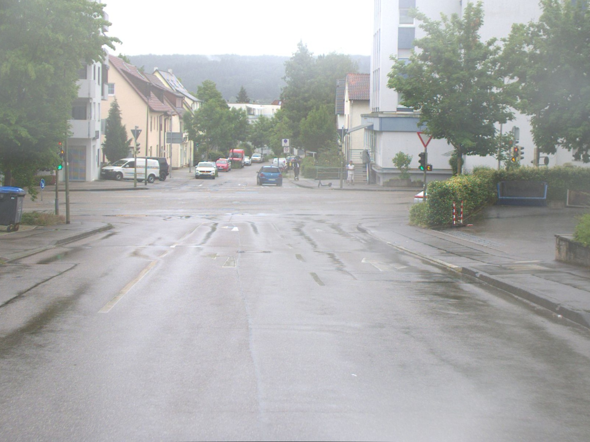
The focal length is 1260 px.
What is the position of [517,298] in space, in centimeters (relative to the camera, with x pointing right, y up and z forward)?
(309, -108, 1763)

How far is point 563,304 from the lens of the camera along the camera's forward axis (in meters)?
17.2

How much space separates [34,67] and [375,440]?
34.1 metres

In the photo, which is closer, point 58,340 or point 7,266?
point 58,340

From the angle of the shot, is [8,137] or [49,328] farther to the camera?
[8,137]

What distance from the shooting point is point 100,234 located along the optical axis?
3706cm

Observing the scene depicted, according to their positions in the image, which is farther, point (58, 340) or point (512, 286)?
point (512, 286)

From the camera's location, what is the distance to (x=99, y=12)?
43186 mm

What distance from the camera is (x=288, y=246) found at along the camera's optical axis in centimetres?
3082

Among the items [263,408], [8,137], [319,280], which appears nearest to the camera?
[263,408]

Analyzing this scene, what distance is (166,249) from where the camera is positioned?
28.8 meters

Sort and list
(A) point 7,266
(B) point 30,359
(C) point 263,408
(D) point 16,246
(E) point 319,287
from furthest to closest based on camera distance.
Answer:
1. (D) point 16,246
2. (A) point 7,266
3. (E) point 319,287
4. (B) point 30,359
5. (C) point 263,408

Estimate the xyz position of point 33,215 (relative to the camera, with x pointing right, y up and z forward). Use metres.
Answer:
(-9.01, 0.19, 43.44)

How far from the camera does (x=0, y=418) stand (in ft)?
27.2

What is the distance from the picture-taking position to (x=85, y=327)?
13483 millimetres

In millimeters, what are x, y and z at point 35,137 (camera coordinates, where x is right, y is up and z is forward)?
(-8696, 2788, 42284)

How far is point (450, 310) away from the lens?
16.3 metres

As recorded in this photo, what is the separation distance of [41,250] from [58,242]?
3168 millimetres

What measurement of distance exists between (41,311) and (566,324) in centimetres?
630

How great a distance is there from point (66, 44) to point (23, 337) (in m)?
32.3

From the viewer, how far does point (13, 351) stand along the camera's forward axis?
37.7 feet

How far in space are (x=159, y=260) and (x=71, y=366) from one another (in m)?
14.1

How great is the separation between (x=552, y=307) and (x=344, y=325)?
4077 mm
